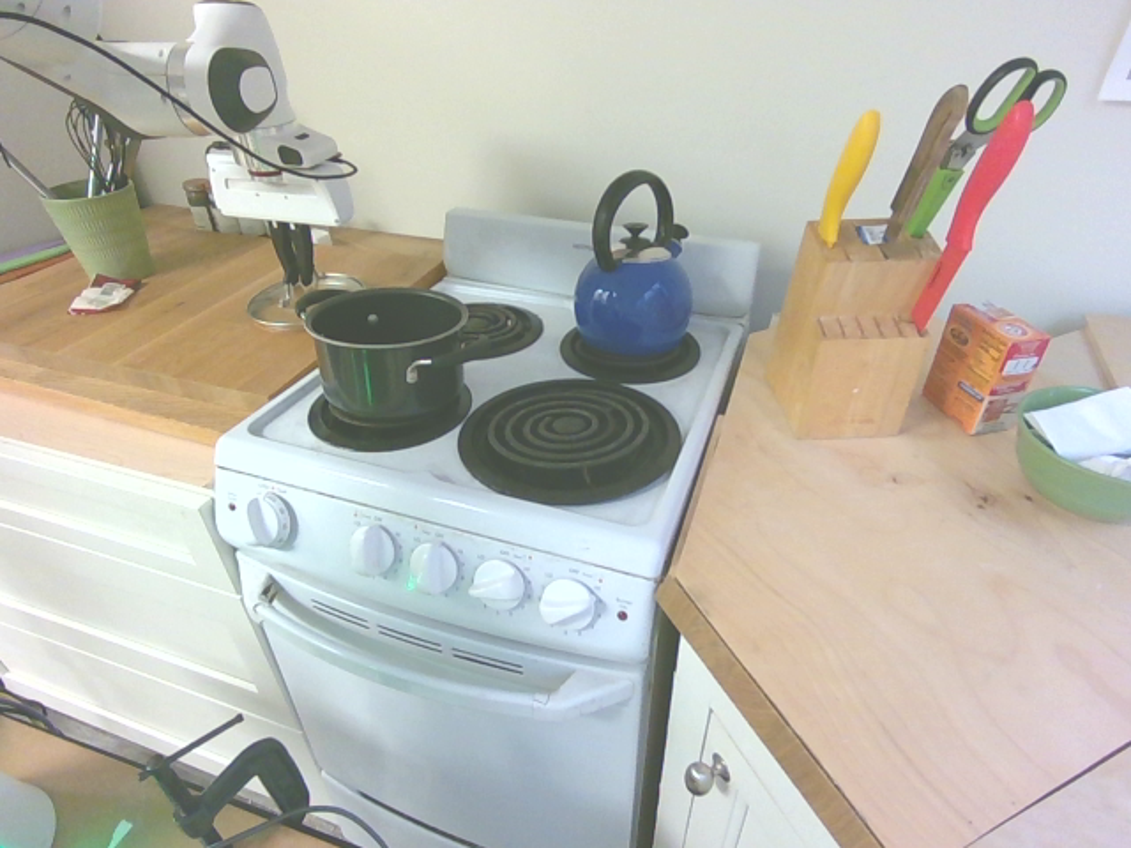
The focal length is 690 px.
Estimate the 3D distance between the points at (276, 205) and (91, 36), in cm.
35.3
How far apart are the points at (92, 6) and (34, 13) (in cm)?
4.7
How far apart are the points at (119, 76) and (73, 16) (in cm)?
21.9
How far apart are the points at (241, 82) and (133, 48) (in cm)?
11.5
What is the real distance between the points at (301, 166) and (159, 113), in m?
0.15
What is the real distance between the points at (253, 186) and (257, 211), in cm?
3.2
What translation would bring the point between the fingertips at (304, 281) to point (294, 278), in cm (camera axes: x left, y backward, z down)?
1.0, 1.2, -0.3
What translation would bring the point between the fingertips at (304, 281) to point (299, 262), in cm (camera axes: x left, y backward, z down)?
-0.5, 3.2, -2.0
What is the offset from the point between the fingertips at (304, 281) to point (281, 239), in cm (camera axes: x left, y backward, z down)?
1.5, 4.5, -4.9
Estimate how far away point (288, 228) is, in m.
0.93
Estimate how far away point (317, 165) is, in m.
0.85
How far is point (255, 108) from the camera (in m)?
0.76
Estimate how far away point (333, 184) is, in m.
0.87
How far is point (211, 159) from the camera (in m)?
0.92
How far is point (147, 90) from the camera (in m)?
0.73
